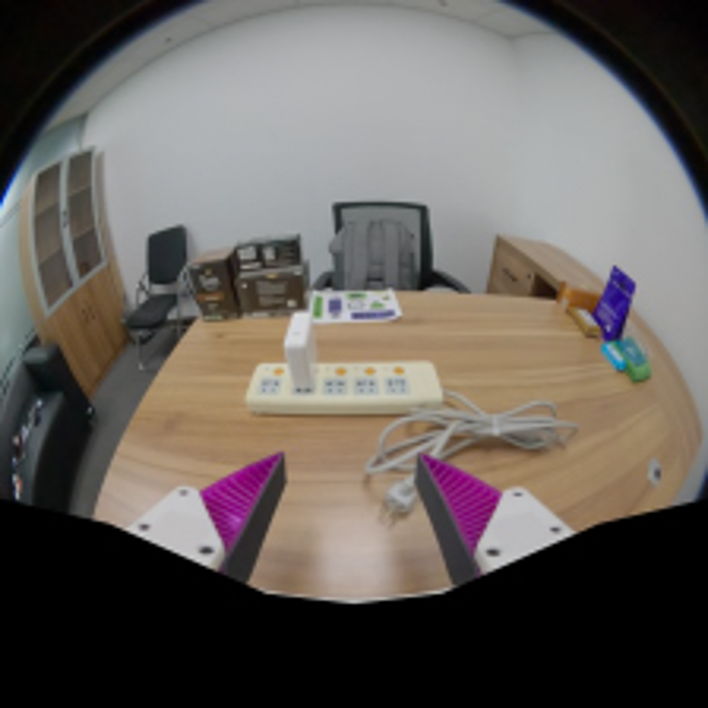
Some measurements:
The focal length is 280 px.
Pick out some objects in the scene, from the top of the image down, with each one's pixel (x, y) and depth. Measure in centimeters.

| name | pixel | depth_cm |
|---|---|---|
| black office chair | [415, 219] | 105.8 |
| cardboard box | [263, 251] | 48.5 |
| black office chair | [165, 254] | 143.7 |
| gray backpack | [374, 254] | 97.0 |
| wooden cabinet | [519, 267] | 105.3 |
| cardboard box | [213, 276] | 49.7 |
| cardboard box | [273, 292] | 53.5 |
| white power adapter | [298, 339] | 31.8 |
| white power strip | [377, 387] | 36.4 |

